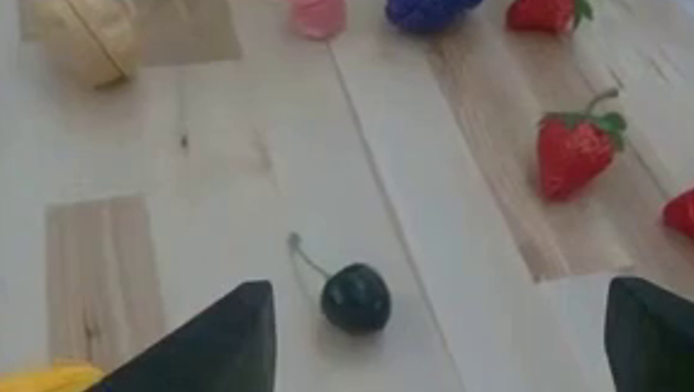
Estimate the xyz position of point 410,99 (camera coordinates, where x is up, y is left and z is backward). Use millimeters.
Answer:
(46, -30, -370)

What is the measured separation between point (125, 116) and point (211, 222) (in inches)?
2.76

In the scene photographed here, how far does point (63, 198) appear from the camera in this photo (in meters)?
0.31

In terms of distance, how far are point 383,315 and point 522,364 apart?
0.179 ft

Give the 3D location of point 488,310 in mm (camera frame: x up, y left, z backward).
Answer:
(-43, -53, -297)

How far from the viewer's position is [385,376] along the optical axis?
27.6 centimetres

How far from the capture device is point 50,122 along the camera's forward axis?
1.105 feet

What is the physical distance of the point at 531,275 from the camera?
0.31 m

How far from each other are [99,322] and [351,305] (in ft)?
0.29

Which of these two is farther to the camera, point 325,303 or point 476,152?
point 476,152

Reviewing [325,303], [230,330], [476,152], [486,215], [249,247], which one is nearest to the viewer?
[230,330]

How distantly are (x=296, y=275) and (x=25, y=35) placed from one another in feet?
0.60

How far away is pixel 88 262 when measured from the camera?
0.963ft

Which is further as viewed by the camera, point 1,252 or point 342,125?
point 342,125

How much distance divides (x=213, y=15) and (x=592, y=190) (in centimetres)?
20.1

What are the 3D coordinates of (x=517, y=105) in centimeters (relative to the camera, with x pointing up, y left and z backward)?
(4.3, -8.1, -37.5)

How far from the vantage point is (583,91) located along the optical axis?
387 millimetres

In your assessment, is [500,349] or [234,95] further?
[234,95]

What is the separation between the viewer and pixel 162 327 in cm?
27.9

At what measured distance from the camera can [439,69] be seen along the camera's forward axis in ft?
1.26

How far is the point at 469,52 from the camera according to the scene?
1.299ft

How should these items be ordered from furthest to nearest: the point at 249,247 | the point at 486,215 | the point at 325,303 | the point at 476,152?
the point at 476,152 > the point at 486,215 > the point at 249,247 > the point at 325,303

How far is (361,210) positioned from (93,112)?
12.4 cm
